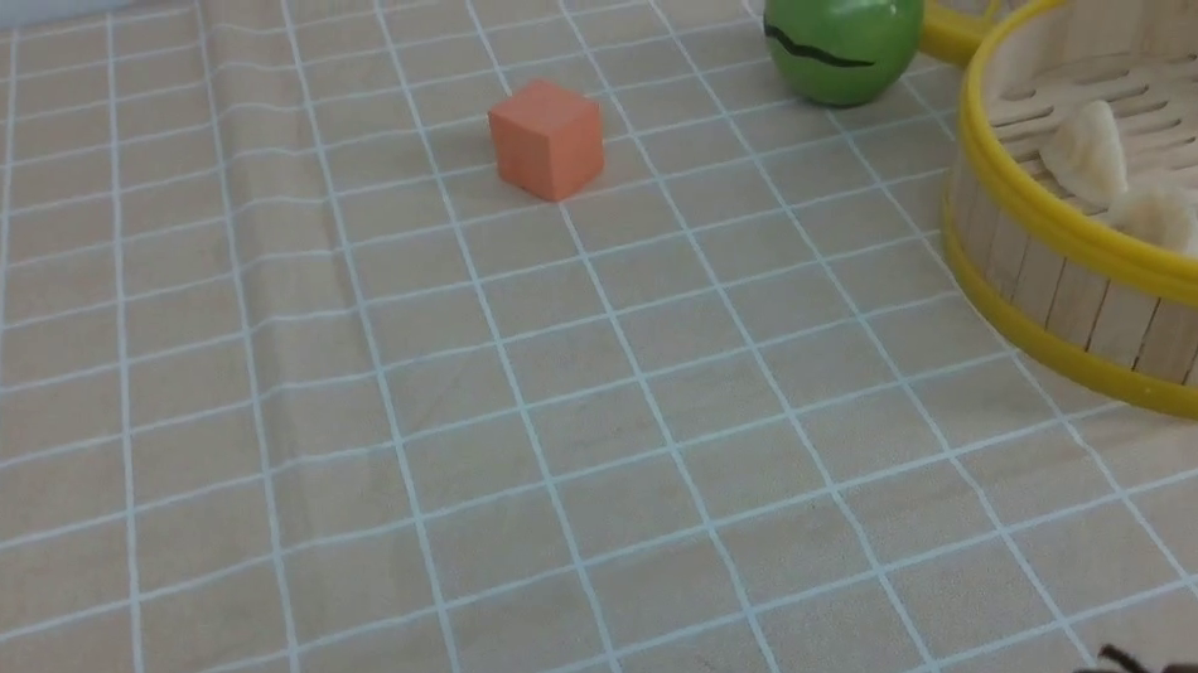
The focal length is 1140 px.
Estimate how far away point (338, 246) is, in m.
0.50
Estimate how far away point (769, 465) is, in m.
0.41
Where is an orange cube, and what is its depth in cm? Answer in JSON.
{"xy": [545, 121], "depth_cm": 49.8}
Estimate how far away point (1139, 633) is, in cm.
37.0
